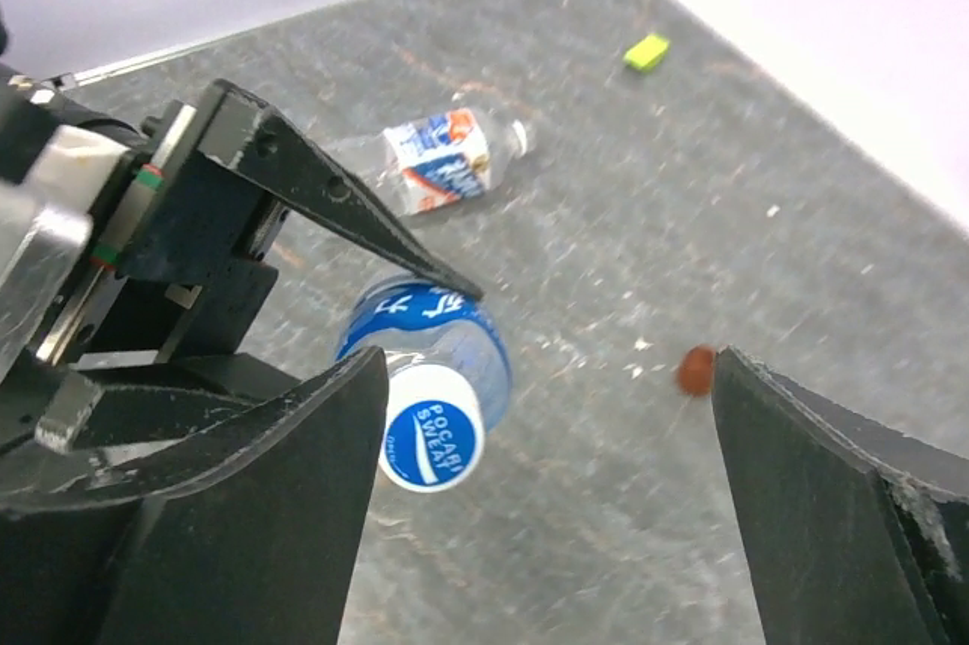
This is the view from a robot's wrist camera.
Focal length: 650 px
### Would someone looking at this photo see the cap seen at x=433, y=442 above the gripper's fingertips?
no

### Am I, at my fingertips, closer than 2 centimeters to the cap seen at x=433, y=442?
no

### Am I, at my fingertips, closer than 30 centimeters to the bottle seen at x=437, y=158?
no

